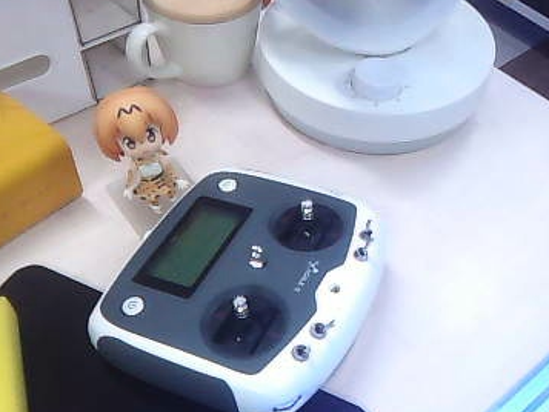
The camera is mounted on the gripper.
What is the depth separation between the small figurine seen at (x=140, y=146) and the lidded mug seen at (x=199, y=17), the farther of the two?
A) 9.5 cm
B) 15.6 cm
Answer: A
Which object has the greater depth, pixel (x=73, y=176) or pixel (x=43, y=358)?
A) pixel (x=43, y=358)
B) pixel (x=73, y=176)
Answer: B
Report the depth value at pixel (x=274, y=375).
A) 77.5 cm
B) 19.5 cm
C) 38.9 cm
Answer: C
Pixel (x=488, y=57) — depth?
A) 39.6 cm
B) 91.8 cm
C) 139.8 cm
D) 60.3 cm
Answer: D
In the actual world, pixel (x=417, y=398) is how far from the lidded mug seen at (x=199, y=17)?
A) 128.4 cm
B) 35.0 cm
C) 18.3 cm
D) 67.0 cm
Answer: B
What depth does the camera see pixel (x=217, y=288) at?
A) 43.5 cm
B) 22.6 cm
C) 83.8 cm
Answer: A
